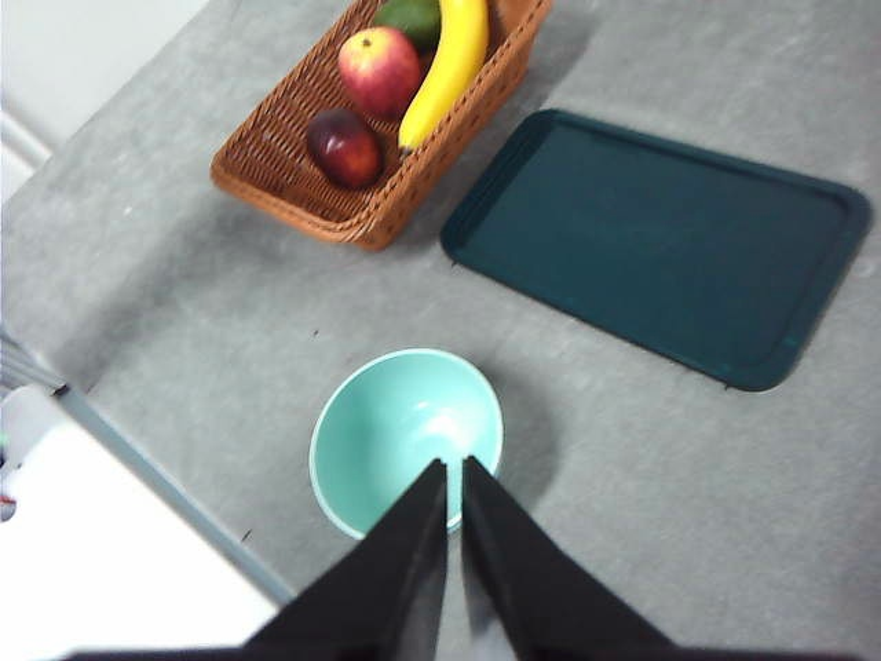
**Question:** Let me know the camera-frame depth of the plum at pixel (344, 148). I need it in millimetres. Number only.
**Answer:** 499

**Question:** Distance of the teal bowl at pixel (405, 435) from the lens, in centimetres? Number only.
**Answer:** 42.1

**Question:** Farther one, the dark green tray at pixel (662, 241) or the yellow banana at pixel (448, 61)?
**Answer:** yellow banana

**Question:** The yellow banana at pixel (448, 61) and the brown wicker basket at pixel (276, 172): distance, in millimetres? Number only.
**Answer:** 182

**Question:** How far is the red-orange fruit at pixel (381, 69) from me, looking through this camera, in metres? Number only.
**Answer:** 0.516

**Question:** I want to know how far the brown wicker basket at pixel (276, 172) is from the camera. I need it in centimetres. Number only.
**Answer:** 56.4

